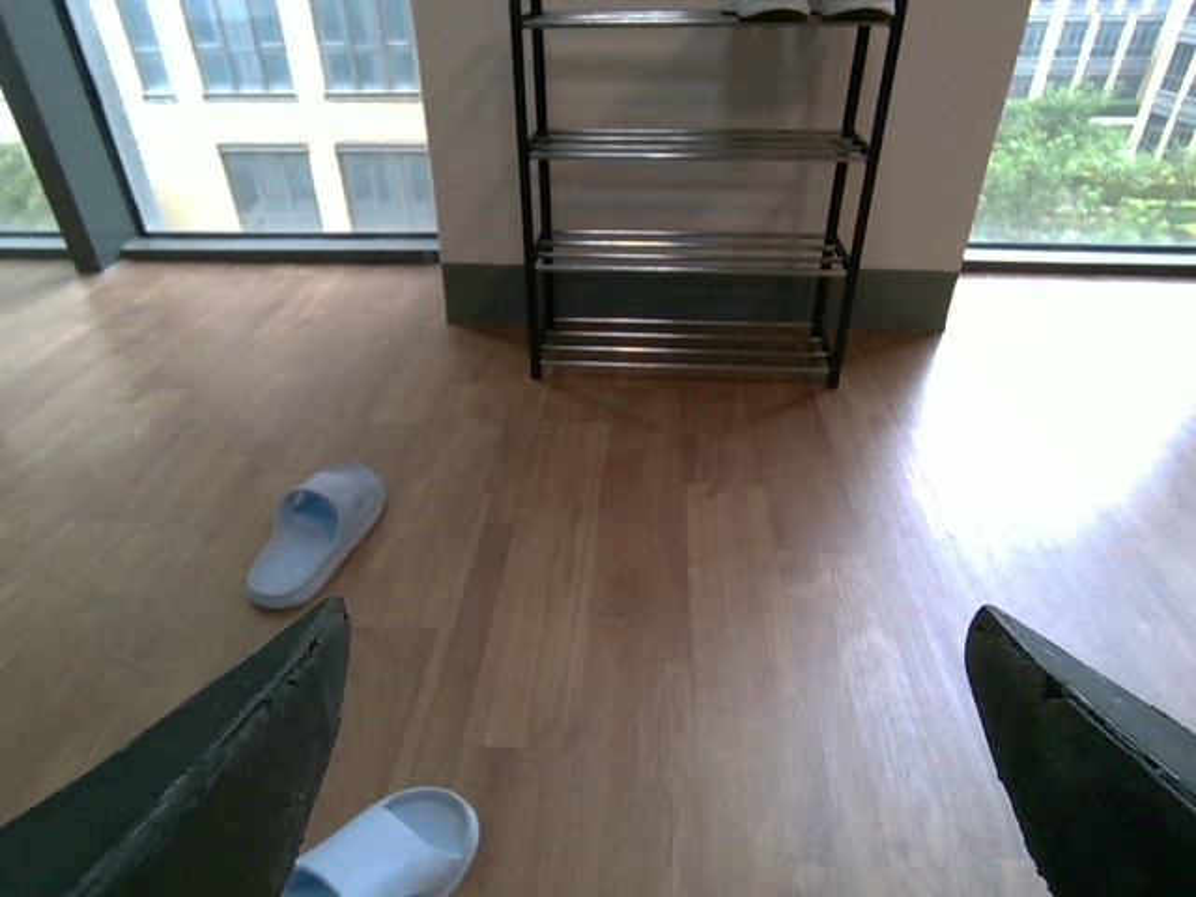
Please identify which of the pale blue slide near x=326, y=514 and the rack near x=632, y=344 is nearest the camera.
The pale blue slide is nearer the lens.
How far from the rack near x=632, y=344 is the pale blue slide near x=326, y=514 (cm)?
Estimated: 66.9 centimetres.
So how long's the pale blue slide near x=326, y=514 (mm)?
I make the pale blue slide near x=326, y=514 about 204 millimetres.
